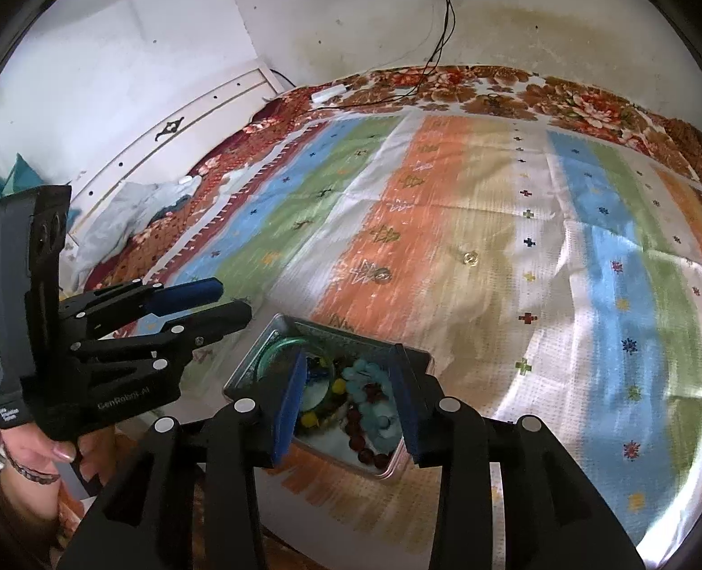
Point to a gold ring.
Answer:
[471,258]

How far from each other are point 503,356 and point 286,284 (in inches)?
10.33

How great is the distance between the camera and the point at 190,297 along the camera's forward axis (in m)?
0.165

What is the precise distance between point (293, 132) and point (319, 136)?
5.62 inches

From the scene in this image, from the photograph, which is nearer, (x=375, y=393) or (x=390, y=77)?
(x=375, y=393)

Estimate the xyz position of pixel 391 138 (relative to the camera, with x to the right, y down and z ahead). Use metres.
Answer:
(0.092, -0.337, 0.564)

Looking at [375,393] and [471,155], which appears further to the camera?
[471,155]

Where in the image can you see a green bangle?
(280,344)

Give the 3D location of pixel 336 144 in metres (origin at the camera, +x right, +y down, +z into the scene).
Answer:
(-0.035, -0.342, 0.611)

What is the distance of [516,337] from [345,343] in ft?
0.526

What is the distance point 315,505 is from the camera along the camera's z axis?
154 mm

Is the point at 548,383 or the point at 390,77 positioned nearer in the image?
the point at 548,383

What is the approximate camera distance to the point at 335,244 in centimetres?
37.6

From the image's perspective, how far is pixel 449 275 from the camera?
298 mm

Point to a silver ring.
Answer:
[383, 276]

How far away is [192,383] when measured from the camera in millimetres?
275

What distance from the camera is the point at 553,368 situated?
0.192 metres

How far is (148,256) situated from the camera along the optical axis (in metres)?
0.498

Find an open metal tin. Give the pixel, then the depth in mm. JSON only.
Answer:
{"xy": [245, 376], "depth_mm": 208}

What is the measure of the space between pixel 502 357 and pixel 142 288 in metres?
0.291

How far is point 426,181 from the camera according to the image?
1.392 feet
